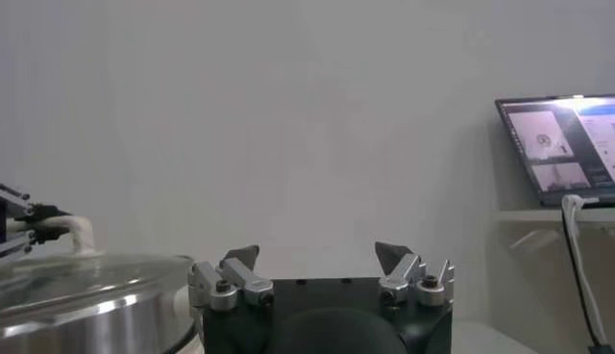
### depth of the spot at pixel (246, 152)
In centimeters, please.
67.3

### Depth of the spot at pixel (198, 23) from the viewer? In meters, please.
0.684

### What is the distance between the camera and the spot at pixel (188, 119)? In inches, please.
26.2

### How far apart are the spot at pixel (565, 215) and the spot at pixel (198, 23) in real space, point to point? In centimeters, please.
77.9

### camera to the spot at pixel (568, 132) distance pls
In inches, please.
26.8

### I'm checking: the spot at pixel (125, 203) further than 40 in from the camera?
No

